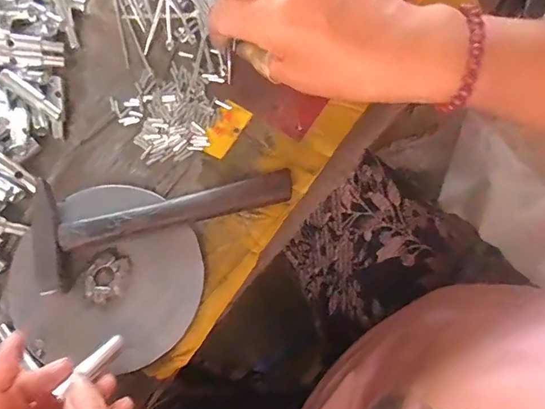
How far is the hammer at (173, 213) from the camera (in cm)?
31.1
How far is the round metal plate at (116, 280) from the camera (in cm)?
30.2
